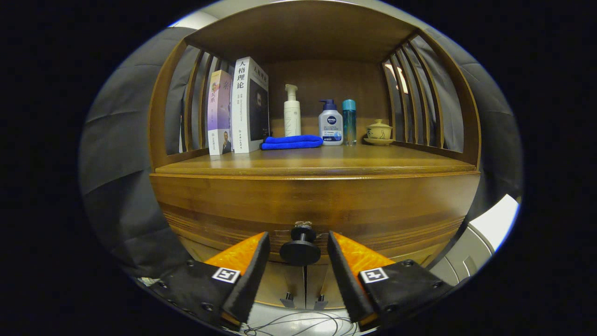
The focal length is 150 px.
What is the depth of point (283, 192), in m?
0.150
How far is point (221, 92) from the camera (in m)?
0.263
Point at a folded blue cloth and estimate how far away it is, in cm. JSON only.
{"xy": [291, 142], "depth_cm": 32.1}
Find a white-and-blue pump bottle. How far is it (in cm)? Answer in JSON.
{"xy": [331, 124], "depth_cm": 34.5}
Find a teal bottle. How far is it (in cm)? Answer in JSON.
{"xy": [349, 120], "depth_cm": 35.3}
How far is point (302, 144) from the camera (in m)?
0.317
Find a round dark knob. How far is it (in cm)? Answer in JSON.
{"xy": [300, 250], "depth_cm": 11.8}
